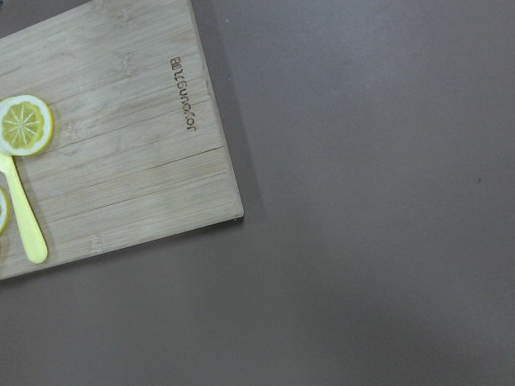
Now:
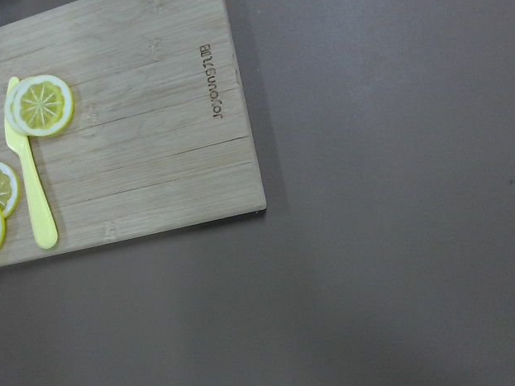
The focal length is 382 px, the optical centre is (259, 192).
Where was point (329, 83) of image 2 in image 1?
[299, 89]
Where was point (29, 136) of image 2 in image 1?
[13, 156]
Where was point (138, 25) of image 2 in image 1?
[109, 40]
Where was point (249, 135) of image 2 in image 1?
[222, 146]
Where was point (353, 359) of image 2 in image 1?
[332, 356]
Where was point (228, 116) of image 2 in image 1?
[202, 128]
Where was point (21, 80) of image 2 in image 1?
[1, 101]
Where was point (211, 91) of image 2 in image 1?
[183, 104]
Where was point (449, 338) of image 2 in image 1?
[423, 333]
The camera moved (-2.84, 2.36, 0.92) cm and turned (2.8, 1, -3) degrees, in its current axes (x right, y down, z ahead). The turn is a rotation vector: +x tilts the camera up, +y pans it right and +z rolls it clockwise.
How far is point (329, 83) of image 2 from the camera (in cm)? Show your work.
Same point in image 1: (299, 89)
Lens distortion: small
Without the rotation = (299, 89) rotated by (-2.8, -1, 3) degrees = (297, 111)
Parallax in x = 297 - 329 = -32 px
Pixels from centre = 297 - 259 = 38 px
Depth = (focal length * move right - pixels from centre * move ahead) / parallax = (382 * (-2.84) - 38 * 0.92) / (-32) = (-1084.88 - 34.96) / (-32) = -1119.84 / (-32) = 35.0 cm
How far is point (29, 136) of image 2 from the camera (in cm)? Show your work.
Same point in image 1: (13, 156)
Lens distortion: small
Without the rotation = (13, 156) rotated by (-2.8, -1, 3) degrees = (6, 161)
Parallax in y = 161 - 136 = 25 px
Pixels from centre = 161 - 192 = -31 px
Depth = (focal length * move down - pixels from centre * move ahead) / parallax = (382 * 2.36 - (-31) * 0.92) / 25 = (901.52 - (-28.52)) / 25 = 930.04 / 25 = 37.2 cm
